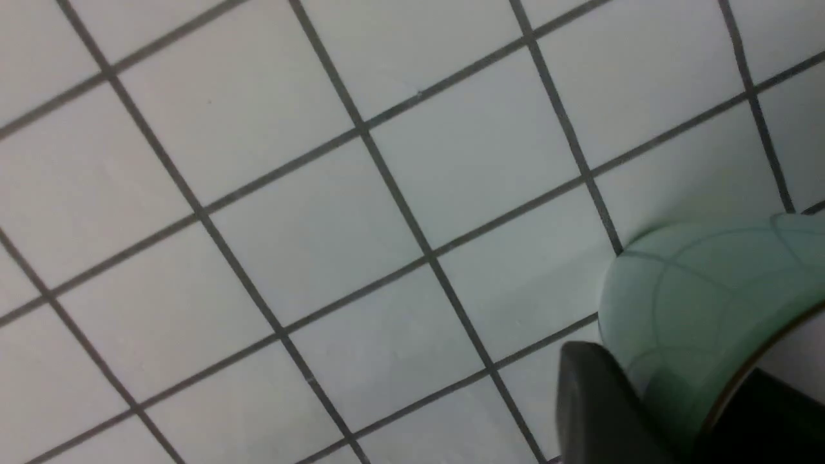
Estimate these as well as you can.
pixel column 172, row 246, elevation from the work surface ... 0.0 cm.
